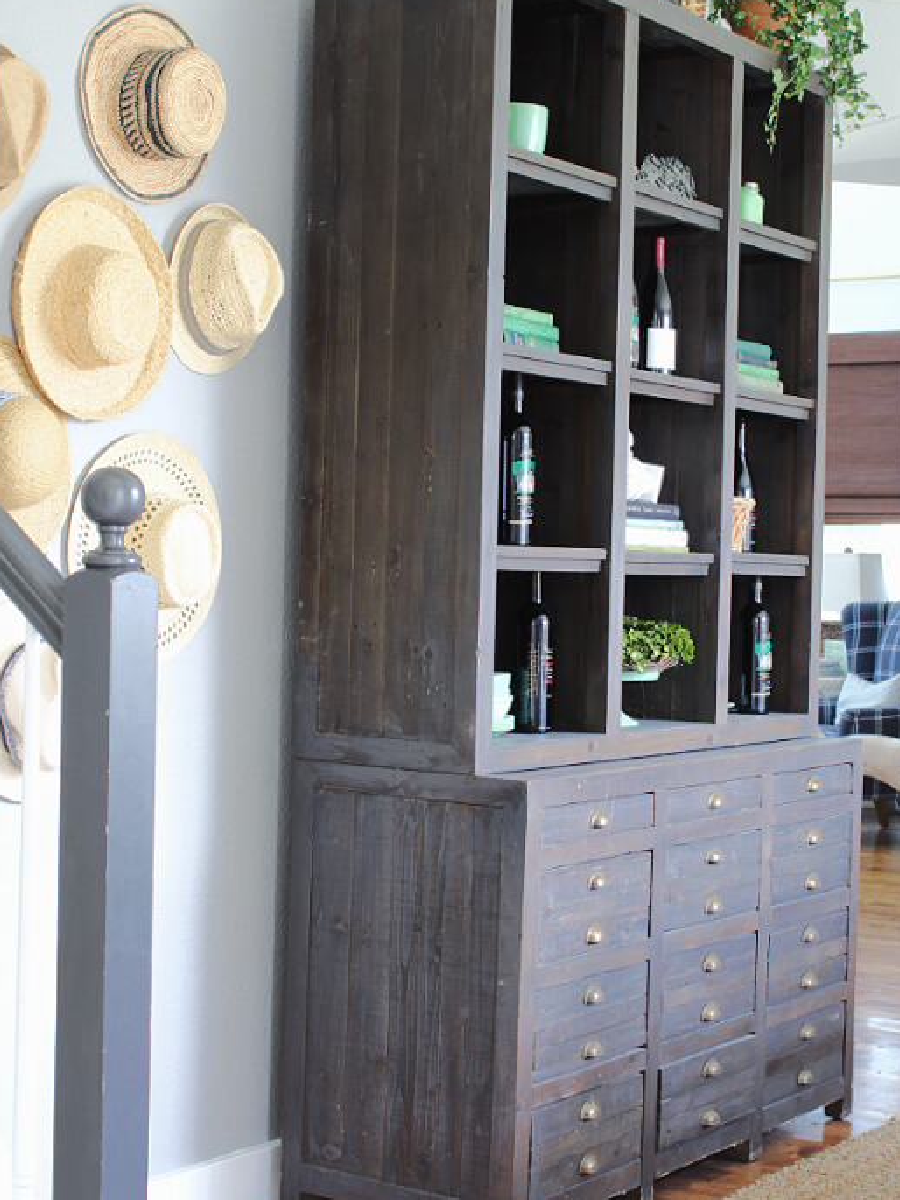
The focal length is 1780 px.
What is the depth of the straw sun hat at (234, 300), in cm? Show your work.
Opposite edges: (220, 204), (222, 373)
Actual span: about 29.4 cm
Span in the image = sqrt((222 - 220)^2 + (373 - 204)^2) = 169 px
Distance from the camera = focal length * actual span / span in the image = 1780 * 29.4 / 169 = 309.7 cm
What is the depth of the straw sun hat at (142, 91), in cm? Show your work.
Opposite edges: (151, 7), (151, 202)
Actual span: about 32.5 cm
Span in the image = 202 - 7 = 195 px
Distance from the camera = focal length * actual span / span in the image = 1780 * 32.5 / 195 = 296.7 cm
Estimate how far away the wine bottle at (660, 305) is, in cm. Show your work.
Opposite edges: (665, 238), (659, 372)
Actual span: about 27.9 cm
Span in the image = sqrt((665 - 659)^2 + (372 - 238)^2) = 134 px
Distance from the camera = focal length * actual span / span in the image = 1780 * 27.9 / 134 = 370.6 cm
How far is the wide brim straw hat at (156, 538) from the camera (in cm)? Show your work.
Opposite edges: (160, 434), (160, 656)
Actual span: about 37.5 cm
Span in the image = 656 - 434 = 222 px
Distance from the camera = focal length * actual span / span in the image = 1780 * 37.5 / 222 = 300.7 cm
